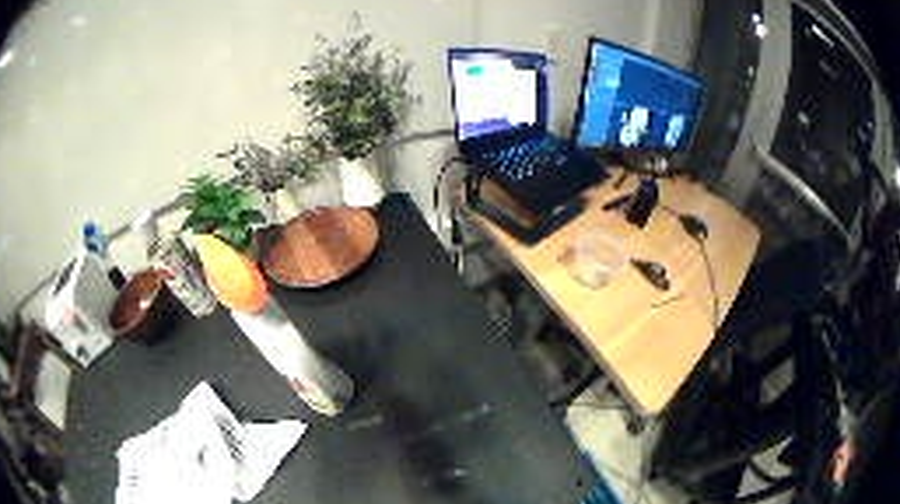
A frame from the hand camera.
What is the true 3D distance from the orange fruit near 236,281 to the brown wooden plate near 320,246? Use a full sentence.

The actual distance between the orange fruit near 236,281 and the brown wooden plate near 320,246 is close to 390 millimeters.

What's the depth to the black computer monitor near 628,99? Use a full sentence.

Measured from the camera, the black computer monitor near 628,99 is 697 millimeters away.

